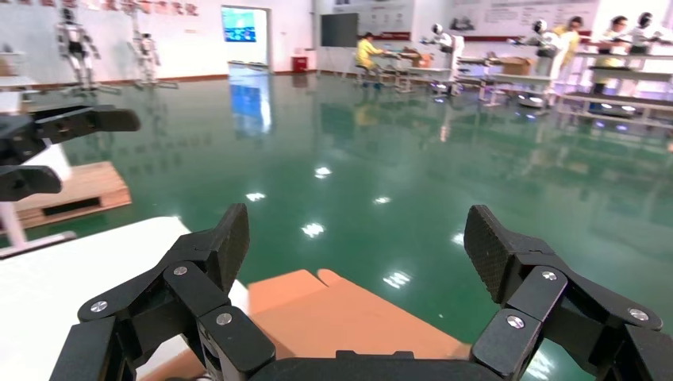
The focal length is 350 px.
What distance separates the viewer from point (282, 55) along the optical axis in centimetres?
764.2

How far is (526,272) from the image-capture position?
10.8 cm

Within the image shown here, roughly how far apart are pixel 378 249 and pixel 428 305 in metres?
0.490

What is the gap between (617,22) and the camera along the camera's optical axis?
15.458 feet

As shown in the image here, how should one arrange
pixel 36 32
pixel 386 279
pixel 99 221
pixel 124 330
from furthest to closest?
pixel 36 32 → pixel 99 221 → pixel 386 279 → pixel 124 330

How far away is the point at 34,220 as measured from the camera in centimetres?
223.9

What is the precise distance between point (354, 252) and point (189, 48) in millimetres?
6670

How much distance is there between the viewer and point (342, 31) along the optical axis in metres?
7.378

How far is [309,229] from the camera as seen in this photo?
85.39 inches

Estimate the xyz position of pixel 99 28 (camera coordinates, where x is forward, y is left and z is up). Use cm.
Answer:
(614.3, 428.8, 296.6)

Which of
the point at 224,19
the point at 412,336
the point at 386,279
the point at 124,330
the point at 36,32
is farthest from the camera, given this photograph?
the point at 224,19

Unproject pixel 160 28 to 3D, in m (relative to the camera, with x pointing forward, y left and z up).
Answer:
(6.552, 3.400, 3.173)

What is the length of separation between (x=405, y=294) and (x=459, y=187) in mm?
1475

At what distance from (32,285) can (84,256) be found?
9.9 centimetres

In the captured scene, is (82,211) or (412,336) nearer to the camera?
(412,336)

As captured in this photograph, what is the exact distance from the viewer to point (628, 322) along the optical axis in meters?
0.084

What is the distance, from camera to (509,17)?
6.024 meters

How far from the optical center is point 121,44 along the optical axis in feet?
20.923

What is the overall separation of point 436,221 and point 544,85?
4150mm

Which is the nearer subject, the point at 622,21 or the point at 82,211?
the point at 82,211

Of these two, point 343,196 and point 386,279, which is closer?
point 386,279

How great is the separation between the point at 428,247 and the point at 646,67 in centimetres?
483.3

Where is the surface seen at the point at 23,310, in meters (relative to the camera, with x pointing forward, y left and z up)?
(0.540, 0.496, -0.183)
